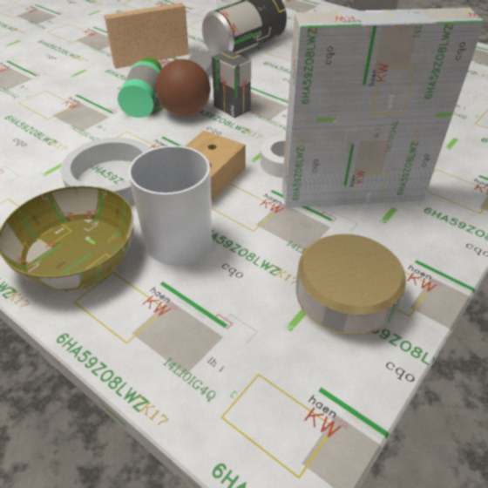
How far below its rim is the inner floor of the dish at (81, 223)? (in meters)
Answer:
0.031
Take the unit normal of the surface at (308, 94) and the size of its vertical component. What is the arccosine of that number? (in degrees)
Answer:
90
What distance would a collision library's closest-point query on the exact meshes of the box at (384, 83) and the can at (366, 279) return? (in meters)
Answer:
0.072
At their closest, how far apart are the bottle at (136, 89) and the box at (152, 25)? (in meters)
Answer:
0.055
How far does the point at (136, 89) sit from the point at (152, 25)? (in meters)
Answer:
0.159
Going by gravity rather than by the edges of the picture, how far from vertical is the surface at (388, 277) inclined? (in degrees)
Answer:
90
